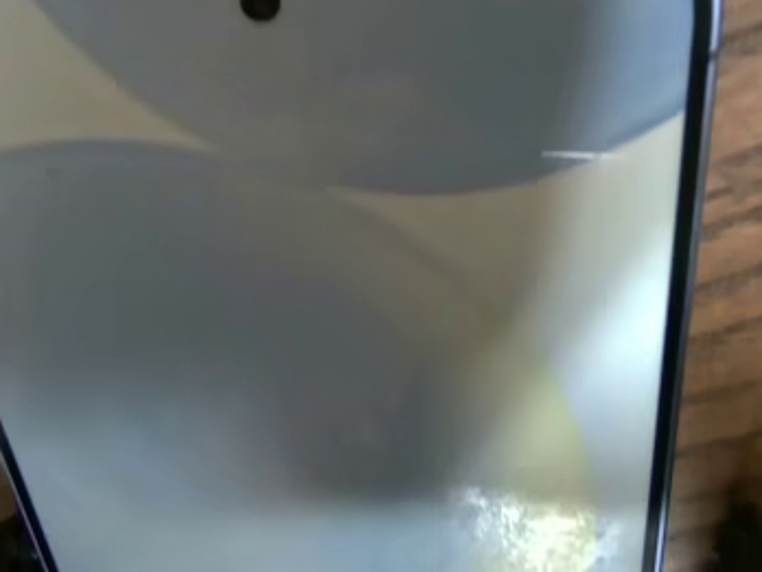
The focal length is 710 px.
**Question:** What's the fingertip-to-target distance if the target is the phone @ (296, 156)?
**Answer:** Close to 5.6 cm.

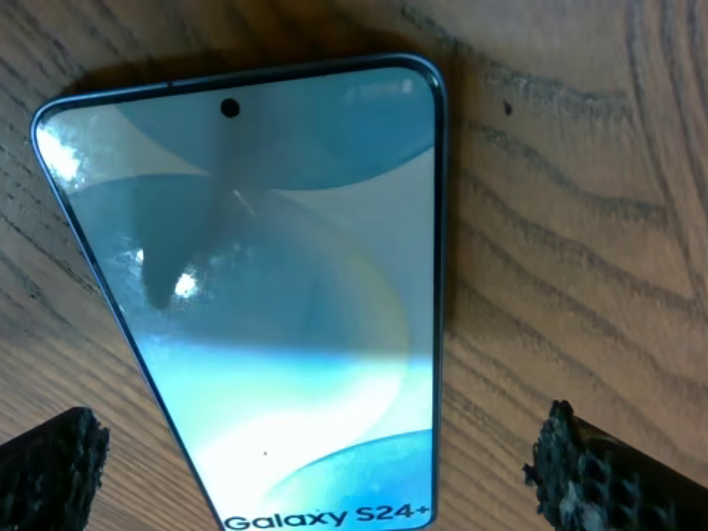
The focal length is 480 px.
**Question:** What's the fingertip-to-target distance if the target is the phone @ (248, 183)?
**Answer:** Close to 5.2 cm.

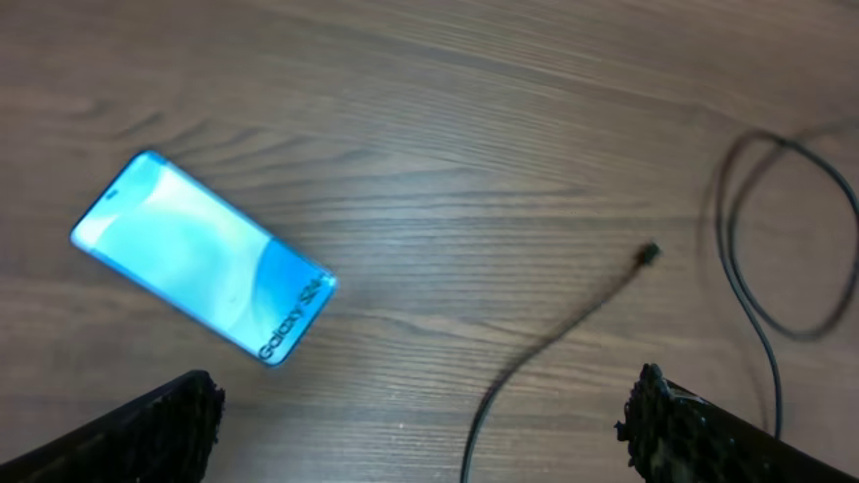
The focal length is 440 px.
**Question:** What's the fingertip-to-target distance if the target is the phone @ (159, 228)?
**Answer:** Close to 26.2 cm.

